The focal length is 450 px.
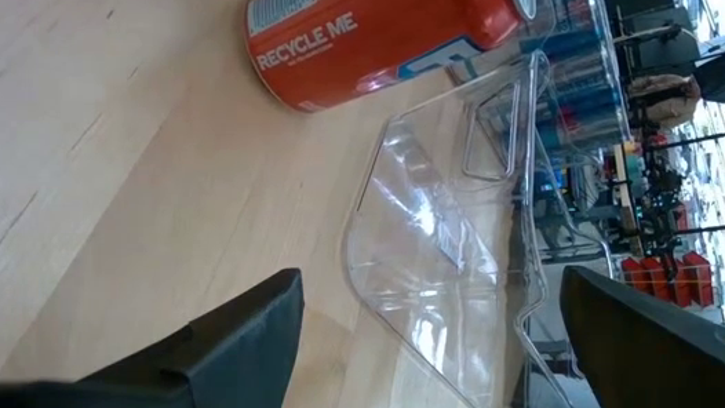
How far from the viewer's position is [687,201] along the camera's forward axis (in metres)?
3.394

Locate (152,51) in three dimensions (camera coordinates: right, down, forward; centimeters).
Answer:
(-8.0, -5.8, 17.6)

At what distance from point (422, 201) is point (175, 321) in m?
0.214

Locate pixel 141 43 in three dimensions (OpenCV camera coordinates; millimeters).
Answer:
(-83, -60, 173)

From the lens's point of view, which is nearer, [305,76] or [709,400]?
[709,400]

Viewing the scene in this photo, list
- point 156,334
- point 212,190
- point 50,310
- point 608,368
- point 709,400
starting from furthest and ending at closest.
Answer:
point 212,190 > point 156,334 > point 50,310 > point 608,368 > point 709,400

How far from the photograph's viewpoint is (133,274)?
15.4cm

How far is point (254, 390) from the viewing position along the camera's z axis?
7.7cm

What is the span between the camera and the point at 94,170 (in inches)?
5.94

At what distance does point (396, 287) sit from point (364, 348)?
51mm

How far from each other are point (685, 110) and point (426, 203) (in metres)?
3.461

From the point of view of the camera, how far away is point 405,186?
0.323 meters

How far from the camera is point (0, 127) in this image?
0.132 m

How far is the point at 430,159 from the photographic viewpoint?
0.367m

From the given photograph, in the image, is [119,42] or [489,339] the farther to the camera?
[489,339]

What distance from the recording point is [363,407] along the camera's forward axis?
9.44 inches

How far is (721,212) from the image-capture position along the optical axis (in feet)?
10.605

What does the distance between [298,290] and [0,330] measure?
3.44 inches

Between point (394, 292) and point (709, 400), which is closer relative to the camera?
point (709, 400)

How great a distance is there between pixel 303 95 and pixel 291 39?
28 millimetres

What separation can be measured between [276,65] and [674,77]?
362.9 cm

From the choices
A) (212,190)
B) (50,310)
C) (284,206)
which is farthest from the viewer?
(284,206)

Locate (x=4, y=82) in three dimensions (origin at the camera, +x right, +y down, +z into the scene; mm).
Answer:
(-103, -35, 136)
